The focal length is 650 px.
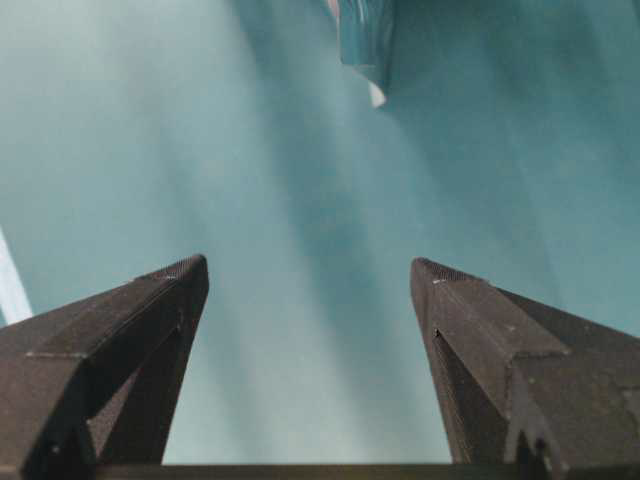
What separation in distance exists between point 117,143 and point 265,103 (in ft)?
0.260

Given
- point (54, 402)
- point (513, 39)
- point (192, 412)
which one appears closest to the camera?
point (54, 402)

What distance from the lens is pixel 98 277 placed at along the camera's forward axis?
344 mm

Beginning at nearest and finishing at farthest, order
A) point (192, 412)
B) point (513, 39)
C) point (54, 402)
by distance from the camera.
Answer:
point (54, 402) → point (513, 39) → point (192, 412)

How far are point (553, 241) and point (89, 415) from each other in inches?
10.72

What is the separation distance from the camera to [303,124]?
1.065 ft

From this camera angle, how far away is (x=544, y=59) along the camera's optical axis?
1.022 ft

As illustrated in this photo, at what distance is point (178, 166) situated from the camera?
33.2 cm

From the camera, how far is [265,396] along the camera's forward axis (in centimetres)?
34.6

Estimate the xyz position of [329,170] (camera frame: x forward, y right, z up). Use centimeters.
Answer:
(32.7, 0.7, 4.0)

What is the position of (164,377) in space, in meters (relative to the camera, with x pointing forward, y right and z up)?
(0.131, -0.030, -0.026)

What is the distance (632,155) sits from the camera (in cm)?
31.4

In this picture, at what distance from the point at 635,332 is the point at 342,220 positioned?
0.157m

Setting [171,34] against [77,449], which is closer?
[77,449]

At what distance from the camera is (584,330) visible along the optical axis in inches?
3.89

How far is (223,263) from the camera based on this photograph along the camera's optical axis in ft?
1.107

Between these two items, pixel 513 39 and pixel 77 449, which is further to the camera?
pixel 513 39

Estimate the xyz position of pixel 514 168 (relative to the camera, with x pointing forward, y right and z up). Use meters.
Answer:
(0.320, 0.098, 0.040)

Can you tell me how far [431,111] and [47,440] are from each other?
26.9 cm

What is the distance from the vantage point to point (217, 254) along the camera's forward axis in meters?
0.337

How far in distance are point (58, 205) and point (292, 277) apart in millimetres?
128

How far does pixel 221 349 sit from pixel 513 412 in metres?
0.260

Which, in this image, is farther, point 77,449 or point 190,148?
point 190,148
